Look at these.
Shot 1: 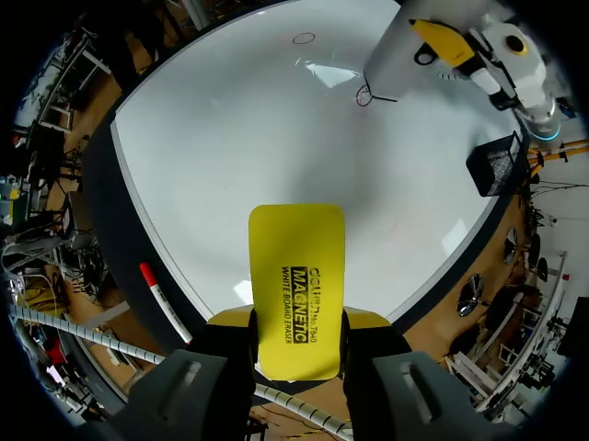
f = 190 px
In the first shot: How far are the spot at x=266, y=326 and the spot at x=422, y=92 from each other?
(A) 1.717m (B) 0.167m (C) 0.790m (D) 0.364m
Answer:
D
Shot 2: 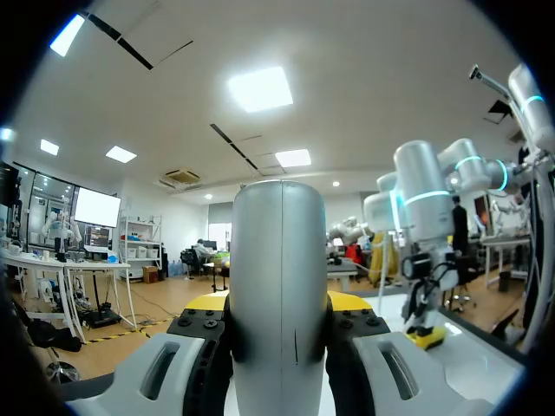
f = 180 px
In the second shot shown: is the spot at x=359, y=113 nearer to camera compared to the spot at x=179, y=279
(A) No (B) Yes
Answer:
B
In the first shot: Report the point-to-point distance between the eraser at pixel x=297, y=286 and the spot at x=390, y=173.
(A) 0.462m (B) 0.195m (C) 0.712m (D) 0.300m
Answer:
B
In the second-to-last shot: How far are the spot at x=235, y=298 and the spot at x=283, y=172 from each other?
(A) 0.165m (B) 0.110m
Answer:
A
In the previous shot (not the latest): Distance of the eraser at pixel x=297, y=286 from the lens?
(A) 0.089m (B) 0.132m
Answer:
A
